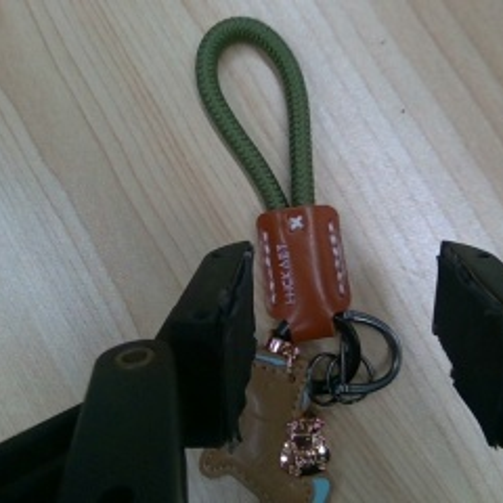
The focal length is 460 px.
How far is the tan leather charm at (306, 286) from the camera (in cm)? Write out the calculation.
Actual size ≈ 3.8 cm
Opposite edges: (294, 209), (314, 337)
Size in pixels = √((314 - 294)² + (337 - 209)²) = 130 px
Depth = focal length · actual size / size in pixels = 460 · 3.8 / 130 = 13.4 cm
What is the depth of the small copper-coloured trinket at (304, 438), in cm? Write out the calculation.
Actual size ≈ 1.7 cm
Opposite edges: (304, 418), (304, 474)
Size in pixels = 474 - 418 = 56 px
Depth = focal length · actual size / size in pixels = 460 · 1.7 / 56 = 14.0 cm
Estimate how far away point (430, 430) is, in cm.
14.2
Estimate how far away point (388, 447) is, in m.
0.142
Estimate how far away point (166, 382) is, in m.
0.063
